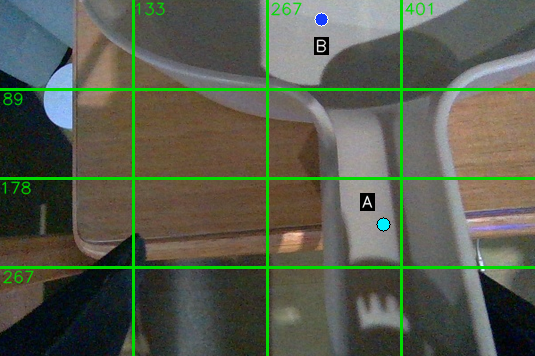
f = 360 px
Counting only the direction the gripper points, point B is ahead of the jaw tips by 0.10 m.
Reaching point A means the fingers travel 0.03 m to the right, 0.01 m up and 0.00 m back.
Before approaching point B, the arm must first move 0.03 m to the right and 0.05 m up.
